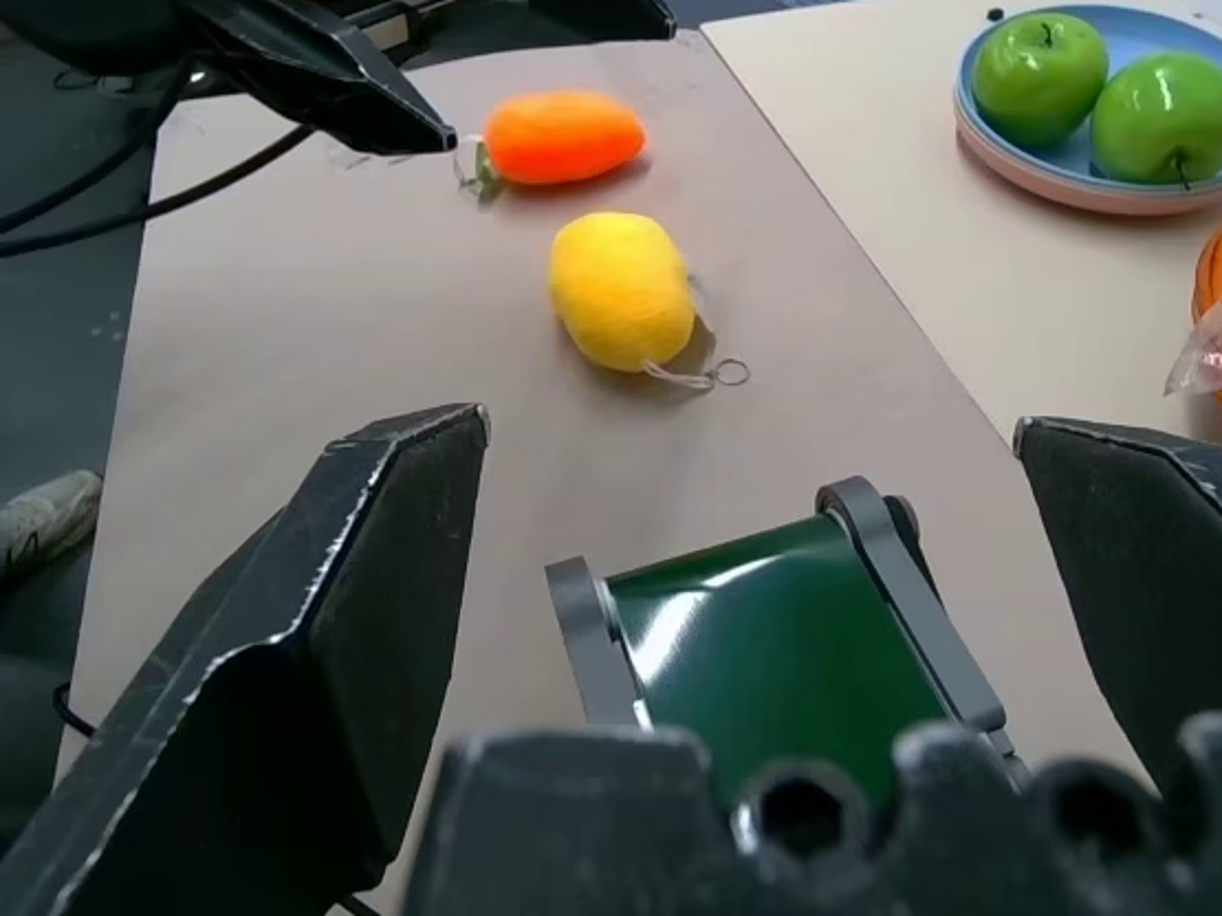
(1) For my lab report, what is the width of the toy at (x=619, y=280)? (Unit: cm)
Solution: About 6.4 centimeters.
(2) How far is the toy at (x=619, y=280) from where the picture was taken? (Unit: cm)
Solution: About 39.5 centimeters.
